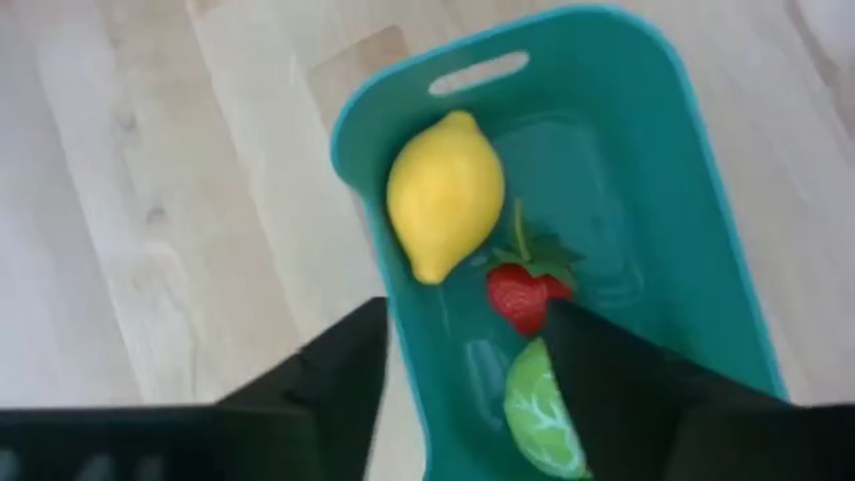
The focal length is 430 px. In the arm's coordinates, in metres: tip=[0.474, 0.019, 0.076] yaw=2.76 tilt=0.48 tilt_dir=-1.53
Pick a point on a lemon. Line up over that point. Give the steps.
Lemon: pixel (445, 194)
Going straight down, the gripper lands at: (488, 307)
Error right in the picture ≈ -0.012 m
Error up in the picture ≈ 0.039 m
Picture right, in the arm's axes = (cos(yaw), sin(yaw)) = (cos(2.76), sin(2.76)) = (-0.928, 0.372)
Picture up, in the arm's axes = (-sin(yaw), cos(yaw)) = (-0.372, -0.928)
Move = error right × picture right + error up × picture up = -0.012 × (-0.928, 0.372) + 0.039 × (-0.372, -0.928) = (-0.003, -0.041) m
New position = tip + move = (0.474, 0.019) + (-0.003, -0.041) = (0.471, -0.022) m
Length of the move = √((-0.003)² + (-0.041)²) = 0.041 m
Lined up already (within 0.02 m)? 0.041 ≥ 0.02, so no
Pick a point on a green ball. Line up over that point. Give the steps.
Green ball: pixel (543, 414)
Going straight down, the gripper lands at: (488, 307)
Error right in the picture ≈ 0.018 m
Error up in the picture ≈ -0.032 m
Picture right, in the arm's axes = (cos(yaw), sin(yaw)) = (cos(2.76), sin(2.76)) = (-0.928, 0.372)
Picture up, in the arm's axes = (-sin(yaw), cos(yaw)) = (-0.372, -0.928)
Move = error right × picture right + error up × picture up = 0.018 × (-0.928, 0.372) + (-0.032) × (-0.372, -0.928) = (-0.005, 0.036) m
New position = tip + move = (0.474, 0.019) + (-0.005, 0.036) = (0.469, 0.055) m
Length of the move = √((-0.005)² + 0.036²) = 0.036 m
Lined up already (within 0.02 m)? 0.036 ≥ 0.02, so no
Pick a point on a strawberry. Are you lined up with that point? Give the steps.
Strawberry: pixel (520, 290)
Going straight down, the gripper lands at: (488, 307)
Error right in the picture ≈ 0.011 m
Error up in the picture ≈ 0.007 m
Picture right, in the arm's axes = (cos(yaw), sin(yaw)) = (cos(2.76), sin(2.76)) = (-0.928, 0.372)
Picture up, in the arm's axes = (-sin(yaw), cos(yaw)) = (-0.372, -0.928)
Move = error right × picture right + error up × picture up = 0.011 × (-0.928, 0.372) + 0.007 × (-0.372, -0.928) = (-0.013, -0.002) m
New position = tip + move = (0.474, 0.019) + (-0.013, -0.002) = (0.461, 0.017) m
Length of the move = √((-0.013)² + (-0.002)²) = 0.013 m
Lined up (within 0.02 m)? 0.013 < 0.02, so yes
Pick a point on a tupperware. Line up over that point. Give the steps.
Tupperware: pixel (356, 120)
Going straight down, the gripper lands at: (488, 307)
Error right in the picture ≈ -0.039 m
Error up in the picture ≈ 0.061 m
Picture right, in the arm's axes = (cos(yaw), sin(yaw)) = (cos(2.76), sin(2.76)) = (-0.928, 0.372)
Picture up, in the arm's axes = (-sin(yaw), cos(yaw)) = (-0.372, -0.928)
Move = error right × picture right + error up × picture up = -0.039 × (-0.928, 0.372) + 0.061 × (-0.372, -0.928) = (0.014, -0.071) m
New position = tip + move = (0.474, 0.019) + (0.014, -0.071) = (0.488, -0.052) m
Length of the move = √(0.014² + (-0.071)²) = 0.072 m
Lined up already (within 0.02 m)? 0.072 ≥ 0.02, so no
